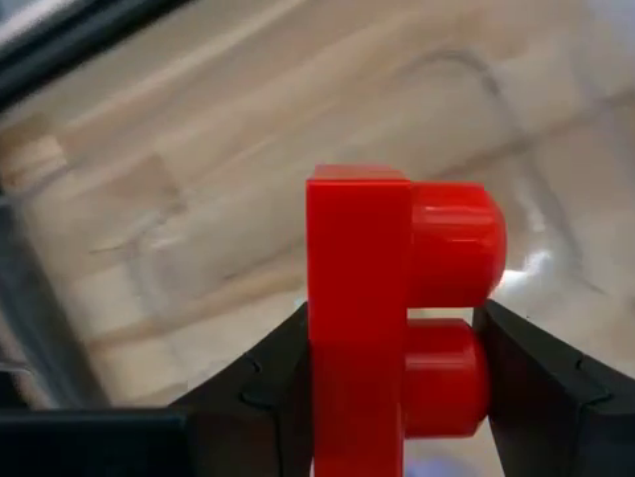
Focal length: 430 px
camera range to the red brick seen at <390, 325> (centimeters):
8
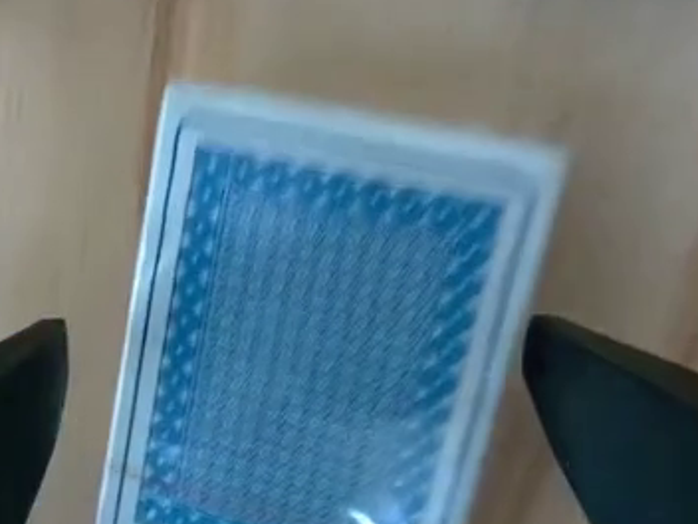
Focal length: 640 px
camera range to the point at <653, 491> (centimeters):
9
